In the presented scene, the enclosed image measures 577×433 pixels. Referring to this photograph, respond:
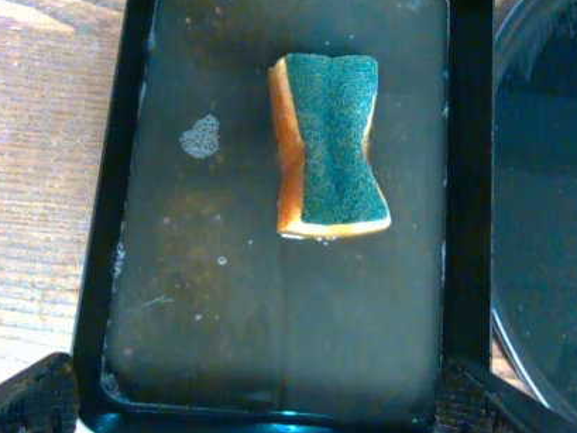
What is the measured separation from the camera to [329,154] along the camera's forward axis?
0.228m

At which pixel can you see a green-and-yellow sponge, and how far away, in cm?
(332,141), 22.9 cm

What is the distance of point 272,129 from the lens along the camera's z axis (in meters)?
0.252

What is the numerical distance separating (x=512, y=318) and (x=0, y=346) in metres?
0.266

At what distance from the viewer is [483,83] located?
0.247 meters

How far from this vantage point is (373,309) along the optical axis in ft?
0.810

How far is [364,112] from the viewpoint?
0.769 feet

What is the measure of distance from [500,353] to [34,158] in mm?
268

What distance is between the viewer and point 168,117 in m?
0.241

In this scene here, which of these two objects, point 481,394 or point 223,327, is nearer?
point 481,394

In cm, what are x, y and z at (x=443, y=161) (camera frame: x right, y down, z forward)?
(8.8, -3.1, 26.7)

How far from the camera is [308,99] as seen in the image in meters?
0.231

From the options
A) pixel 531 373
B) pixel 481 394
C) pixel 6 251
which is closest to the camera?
pixel 481 394

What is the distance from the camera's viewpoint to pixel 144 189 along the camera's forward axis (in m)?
0.233

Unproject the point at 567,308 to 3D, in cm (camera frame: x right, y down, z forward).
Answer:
(15.6, 5.1, 26.5)

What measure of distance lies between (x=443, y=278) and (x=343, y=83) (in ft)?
0.388

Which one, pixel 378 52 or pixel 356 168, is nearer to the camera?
pixel 356 168

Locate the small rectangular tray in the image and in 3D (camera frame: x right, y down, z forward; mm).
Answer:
[261, 428], at (-13, 103, 222)

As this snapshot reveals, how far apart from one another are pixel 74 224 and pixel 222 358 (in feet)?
0.333
